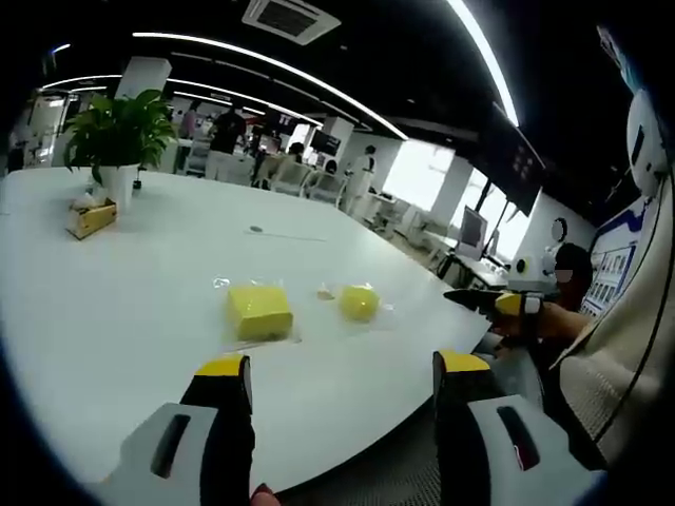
Prompt: More than 0.11 m between the camera and the spot at pixel (197, 344)?
Response: Yes.

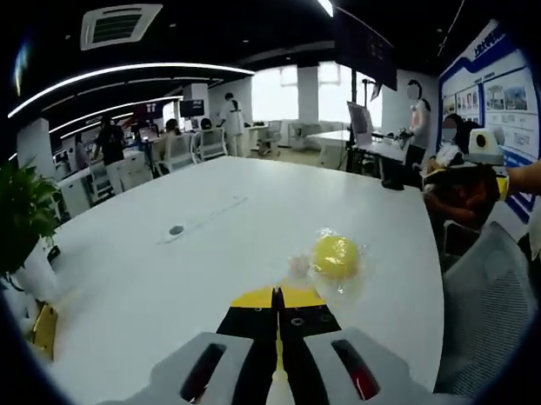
Prompt: More than 2 m between the camera and the spot at pixel (294, 95)?
Response: Yes.

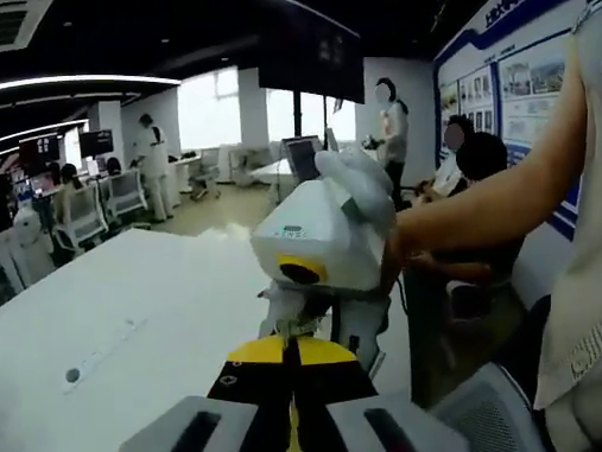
Prompt: More than 0.6 m between the camera and the spot at pixel (119, 401)?
Response: No.

